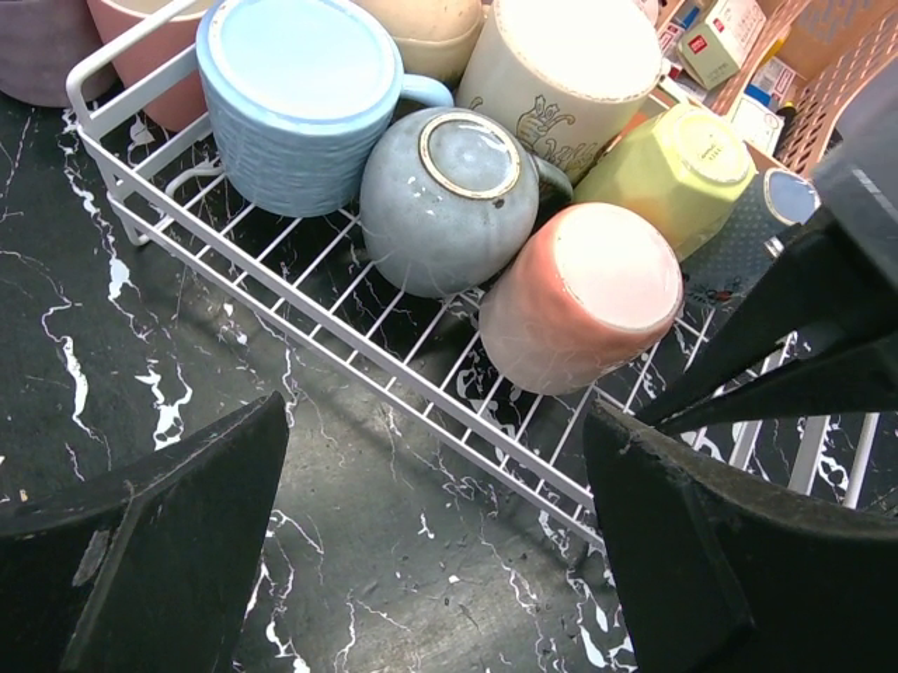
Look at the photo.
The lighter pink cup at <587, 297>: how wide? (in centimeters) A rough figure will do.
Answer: My estimate is 8cm.
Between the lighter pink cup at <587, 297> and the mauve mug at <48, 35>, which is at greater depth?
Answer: Looks like the mauve mug.
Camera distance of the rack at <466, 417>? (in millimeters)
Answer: The rack at <466, 417> sits about 253mm away.
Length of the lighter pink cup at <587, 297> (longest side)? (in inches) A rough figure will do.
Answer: It's 4in long.
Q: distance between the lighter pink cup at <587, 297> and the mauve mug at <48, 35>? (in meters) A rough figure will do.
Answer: Somewhere around 0.34m.
